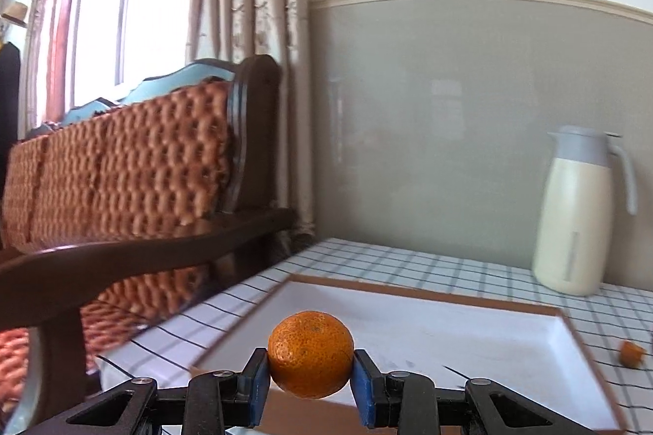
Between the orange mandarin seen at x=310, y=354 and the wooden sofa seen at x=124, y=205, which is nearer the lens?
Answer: The orange mandarin
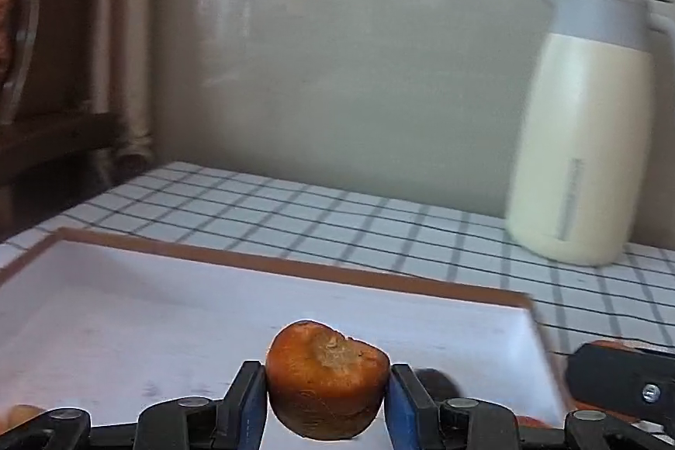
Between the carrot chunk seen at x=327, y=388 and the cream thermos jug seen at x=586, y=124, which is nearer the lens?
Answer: The carrot chunk
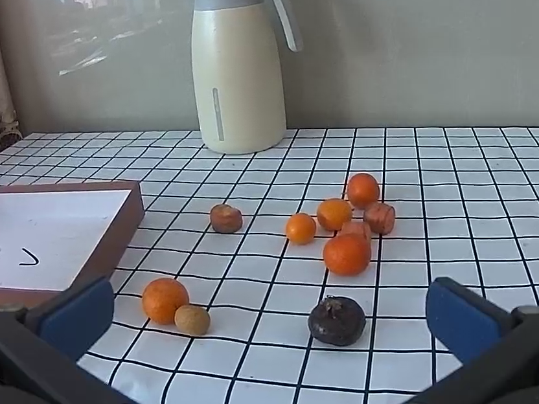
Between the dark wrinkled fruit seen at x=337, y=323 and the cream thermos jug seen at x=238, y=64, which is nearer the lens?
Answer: The dark wrinkled fruit
